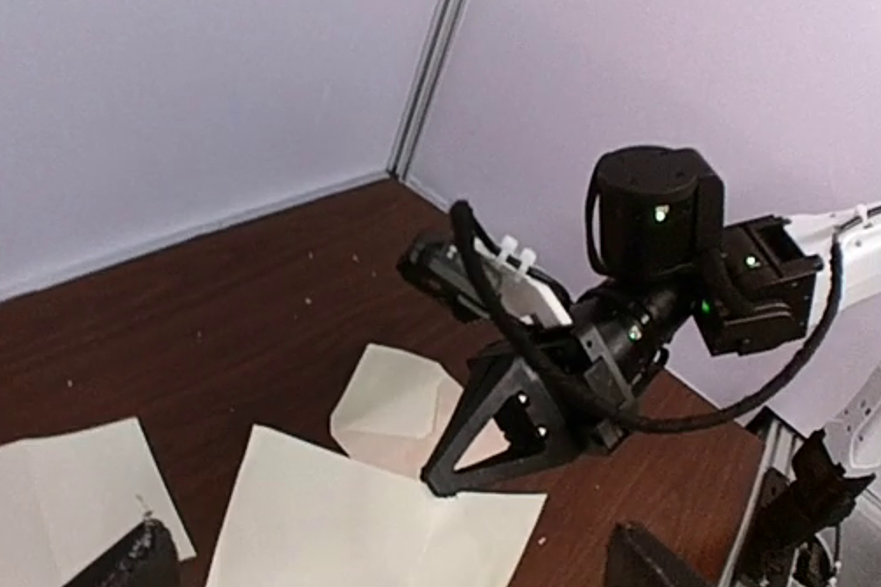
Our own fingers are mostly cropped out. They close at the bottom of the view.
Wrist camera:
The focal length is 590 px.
Depth to the whiter sheet at <16, 516>, please. In centimetres, please. 35.3 centimetres
hmm, the whiter sheet at <16, 516>... left of my hand or right? left
